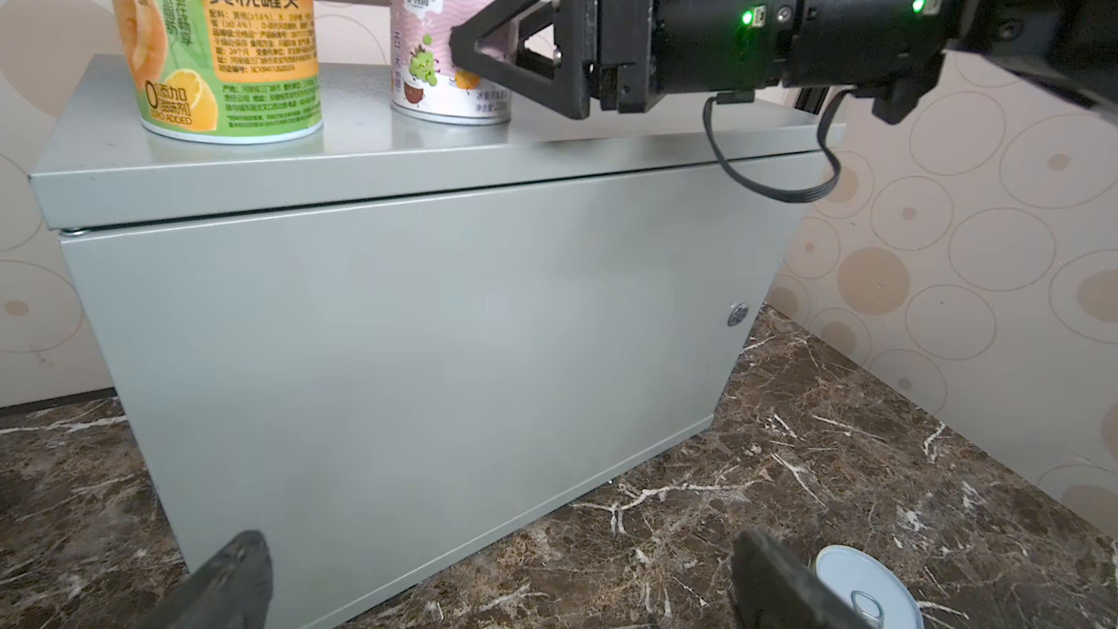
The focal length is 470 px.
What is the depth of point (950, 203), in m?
0.67
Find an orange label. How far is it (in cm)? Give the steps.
Position in the image: (258, 15)
Edges: (208, 31), (313, 23)
Size in the image = √((313 - 208)² + (31 - 23)²) = 105 px
Physical size ≈ 4.0 cm
Distance = focal length × physical size / size in the image = 470 × 4.0 / 105 = 17.9 cm
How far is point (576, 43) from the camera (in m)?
0.20
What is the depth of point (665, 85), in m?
0.23
